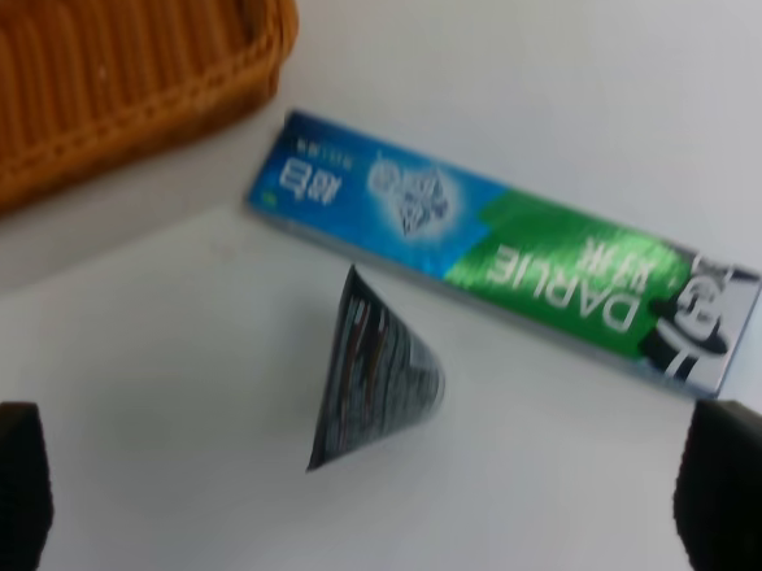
1. What's the offset between my fingertips and the basket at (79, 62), per axis of my own frame, in cm?
left: 15, then up: 0, then forward: 39
2. Tell me the sideways offset of the toothpaste at (651, 301) relative to the end effector. Report lengths in cm.
right: 13
3. how far is the toothpaste at (651, 301) in front of gripper along the direction its pointing
Report lengths in cm. Leave out the unit.
20
